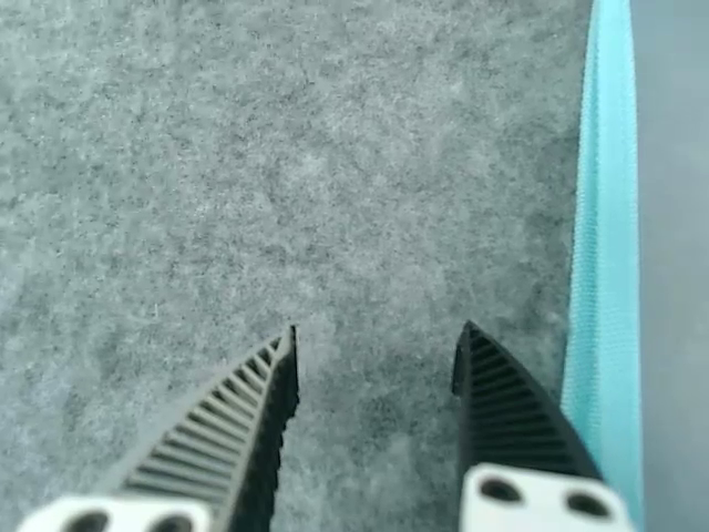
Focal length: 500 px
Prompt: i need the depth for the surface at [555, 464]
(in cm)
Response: 8.8 cm.

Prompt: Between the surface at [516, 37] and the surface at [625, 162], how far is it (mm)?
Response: 63 mm.

